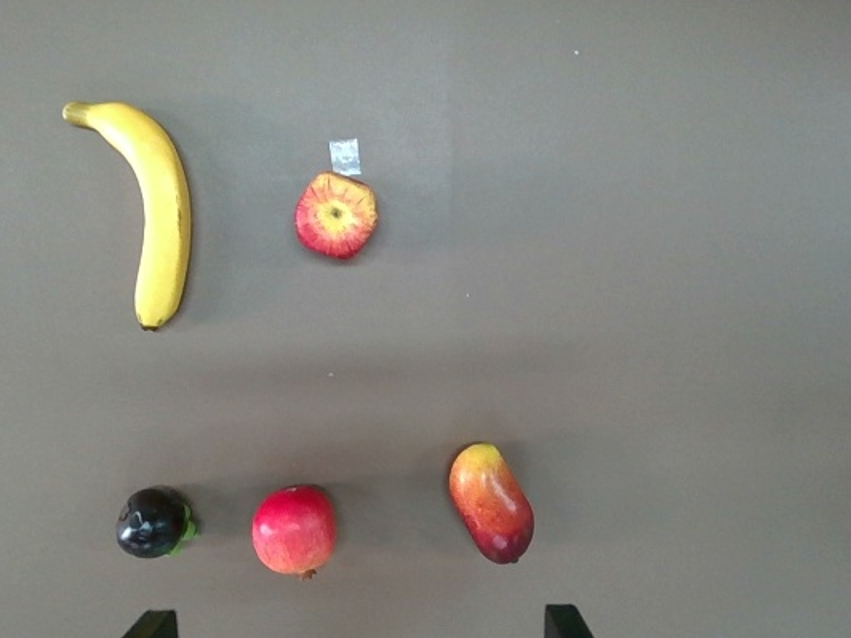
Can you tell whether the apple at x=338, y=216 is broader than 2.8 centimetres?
Yes.
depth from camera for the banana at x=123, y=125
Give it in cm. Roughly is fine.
49 centimetres.
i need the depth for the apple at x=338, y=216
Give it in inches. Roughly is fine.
20 inches.
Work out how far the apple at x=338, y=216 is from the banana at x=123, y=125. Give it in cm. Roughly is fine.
18 centimetres.
